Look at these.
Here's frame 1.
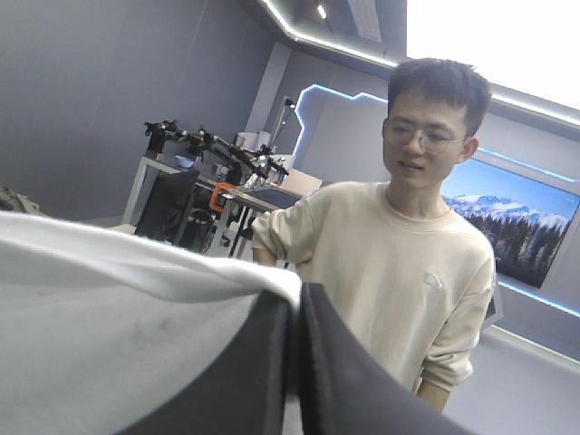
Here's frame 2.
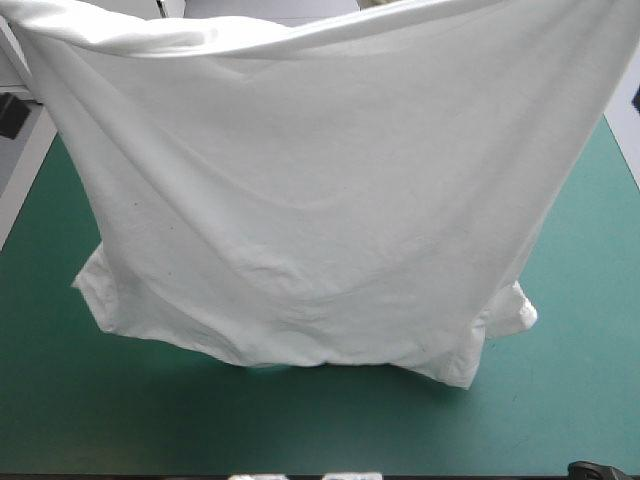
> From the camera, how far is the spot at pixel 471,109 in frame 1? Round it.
3 feet
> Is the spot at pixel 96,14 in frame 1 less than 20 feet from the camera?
Yes
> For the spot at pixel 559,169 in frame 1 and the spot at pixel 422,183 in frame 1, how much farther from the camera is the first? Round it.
12 feet
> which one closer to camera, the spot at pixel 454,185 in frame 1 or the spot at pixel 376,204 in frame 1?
The spot at pixel 376,204 in frame 1
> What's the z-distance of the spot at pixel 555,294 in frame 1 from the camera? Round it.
15 feet
